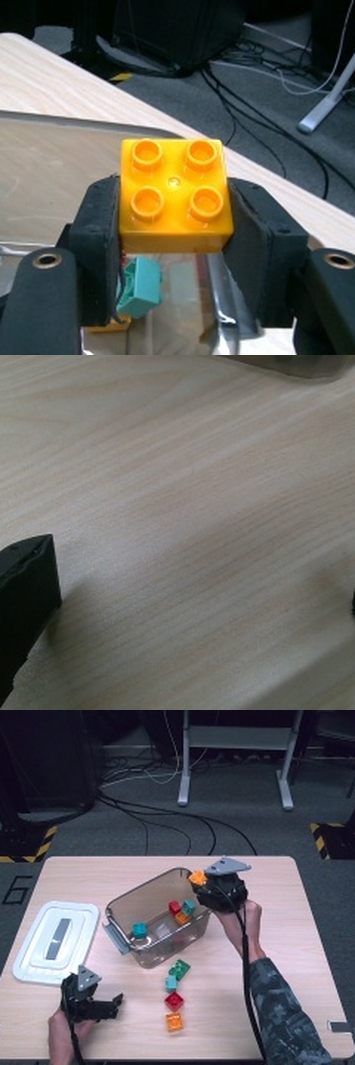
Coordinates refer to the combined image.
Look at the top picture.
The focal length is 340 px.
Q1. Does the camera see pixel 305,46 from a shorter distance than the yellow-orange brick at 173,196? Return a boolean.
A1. false

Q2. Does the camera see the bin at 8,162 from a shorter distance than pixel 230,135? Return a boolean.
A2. true

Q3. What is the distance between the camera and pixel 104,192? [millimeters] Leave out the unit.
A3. 88

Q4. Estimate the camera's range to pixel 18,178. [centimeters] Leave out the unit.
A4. 24.6

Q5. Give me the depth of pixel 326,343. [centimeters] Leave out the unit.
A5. 6.5

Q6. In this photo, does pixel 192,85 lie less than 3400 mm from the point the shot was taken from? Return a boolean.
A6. true

